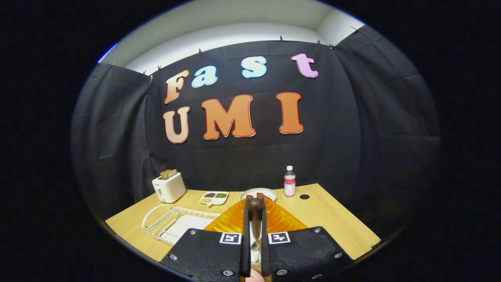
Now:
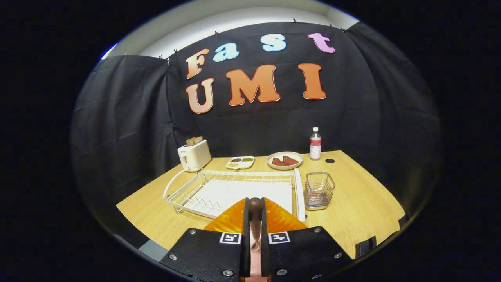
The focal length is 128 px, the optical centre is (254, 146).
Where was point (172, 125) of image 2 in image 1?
[149, 151]
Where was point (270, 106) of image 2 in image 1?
[245, 141]
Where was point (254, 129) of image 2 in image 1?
[227, 163]
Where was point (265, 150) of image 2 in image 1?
[239, 186]
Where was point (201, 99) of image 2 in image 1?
[177, 128]
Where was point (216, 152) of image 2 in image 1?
[191, 184]
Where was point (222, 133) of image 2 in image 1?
[197, 166]
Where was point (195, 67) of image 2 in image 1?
[173, 91]
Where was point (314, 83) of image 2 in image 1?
[292, 115]
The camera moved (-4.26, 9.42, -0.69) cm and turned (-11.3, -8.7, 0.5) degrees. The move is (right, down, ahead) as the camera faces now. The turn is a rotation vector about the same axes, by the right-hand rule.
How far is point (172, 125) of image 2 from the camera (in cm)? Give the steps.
Same point in image 1: (149, 151)
Lens distortion: too large to triangulate
Depth by eye ≈ 96.4 cm
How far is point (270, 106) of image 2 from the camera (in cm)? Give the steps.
Same point in image 1: (245, 141)
Lens distortion: too large to triangulate
Depth by eye ≈ 75.5 cm
